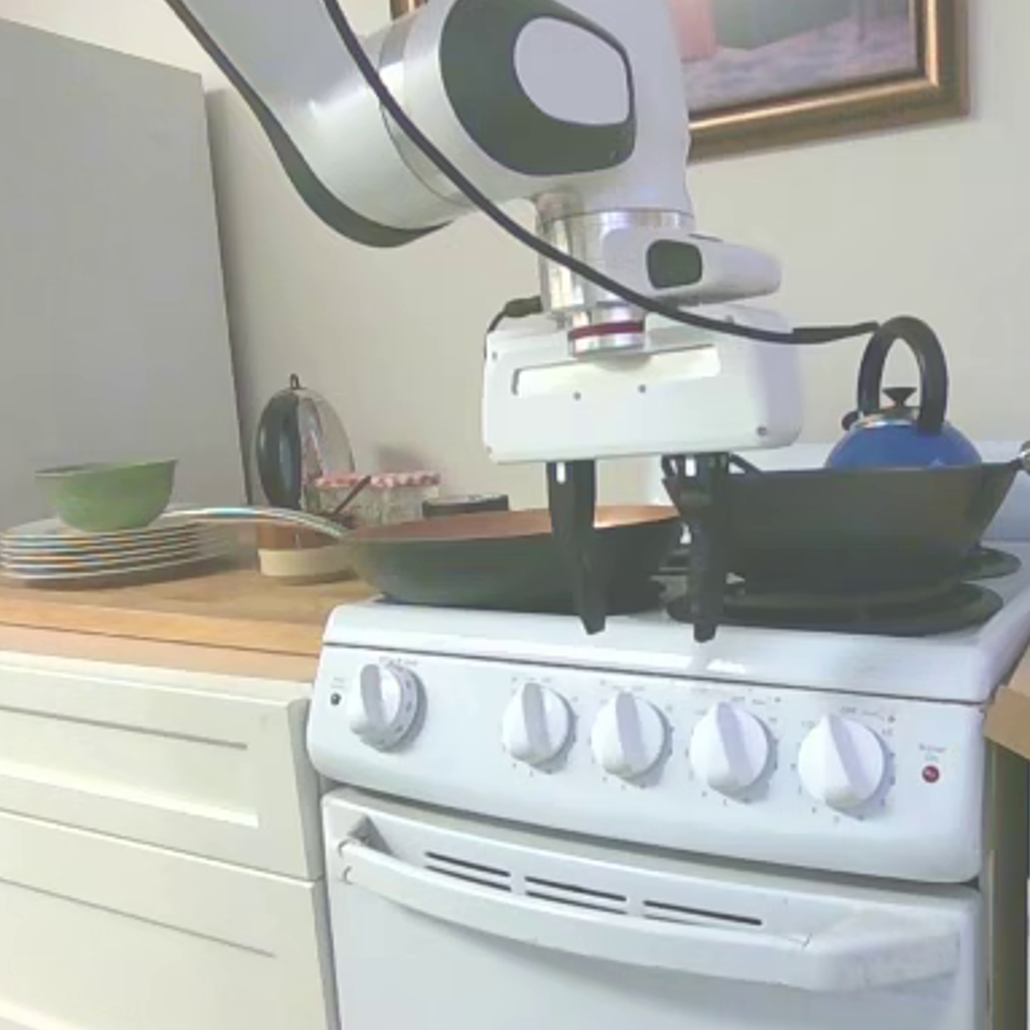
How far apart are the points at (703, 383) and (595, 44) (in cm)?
16.5
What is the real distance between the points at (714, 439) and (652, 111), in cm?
17.0
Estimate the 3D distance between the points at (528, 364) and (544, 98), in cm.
17.0
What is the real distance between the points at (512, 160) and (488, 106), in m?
0.026
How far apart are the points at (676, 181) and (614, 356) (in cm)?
9.6
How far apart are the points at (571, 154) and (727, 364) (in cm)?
12.3
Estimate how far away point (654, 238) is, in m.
0.533
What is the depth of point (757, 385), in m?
0.514
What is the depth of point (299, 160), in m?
0.537
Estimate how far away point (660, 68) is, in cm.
54.4
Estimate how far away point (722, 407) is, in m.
0.531
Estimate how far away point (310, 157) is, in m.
0.532
